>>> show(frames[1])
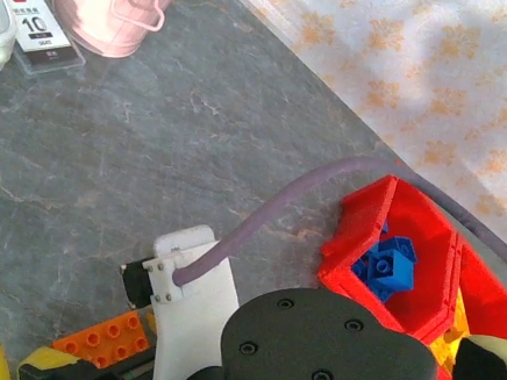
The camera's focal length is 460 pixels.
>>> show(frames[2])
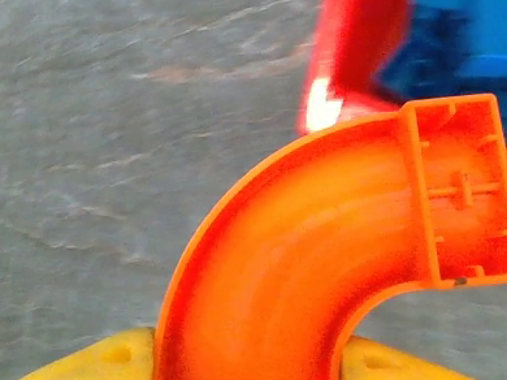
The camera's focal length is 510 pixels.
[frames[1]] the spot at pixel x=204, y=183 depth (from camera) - 441 millimetres
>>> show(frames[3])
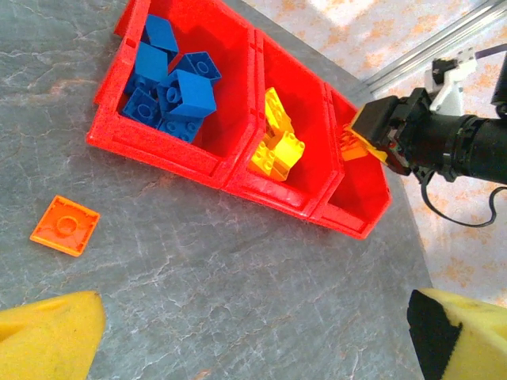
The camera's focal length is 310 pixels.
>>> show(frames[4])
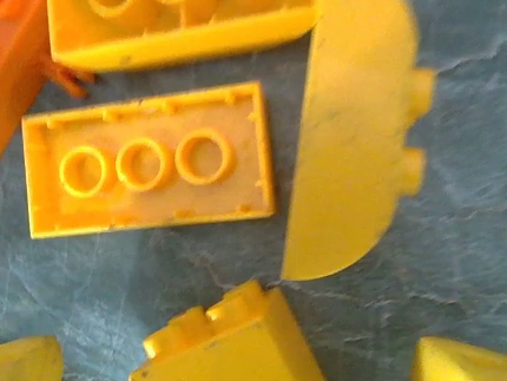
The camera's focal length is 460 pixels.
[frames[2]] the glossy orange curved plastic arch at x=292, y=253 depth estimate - 85 millimetres
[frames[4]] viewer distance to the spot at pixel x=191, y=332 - 98 millimetres
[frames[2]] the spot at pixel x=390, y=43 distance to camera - 245 millimetres
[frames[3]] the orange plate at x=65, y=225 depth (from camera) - 212 millimetres
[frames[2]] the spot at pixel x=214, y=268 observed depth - 86 millimetres
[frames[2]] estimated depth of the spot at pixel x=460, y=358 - 217 millimetres
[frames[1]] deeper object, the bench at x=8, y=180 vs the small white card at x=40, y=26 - The small white card
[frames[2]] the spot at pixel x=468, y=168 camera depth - 85 millimetres
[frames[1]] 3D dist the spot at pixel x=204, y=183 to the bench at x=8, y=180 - 178 millimetres
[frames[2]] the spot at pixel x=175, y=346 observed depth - 85 millimetres
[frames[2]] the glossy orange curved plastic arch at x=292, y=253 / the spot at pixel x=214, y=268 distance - 13 millimetres
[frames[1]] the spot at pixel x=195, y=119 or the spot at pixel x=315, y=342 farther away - The spot at pixel x=195, y=119
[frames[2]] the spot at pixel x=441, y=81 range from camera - 227 millimetres
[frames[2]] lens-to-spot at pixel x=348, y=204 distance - 85 millimetres
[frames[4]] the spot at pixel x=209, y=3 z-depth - 106 millimetres
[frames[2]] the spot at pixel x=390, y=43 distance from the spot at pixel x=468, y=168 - 177 millimetres
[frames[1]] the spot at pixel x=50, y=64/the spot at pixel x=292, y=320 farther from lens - The spot at pixel x=50, y=64
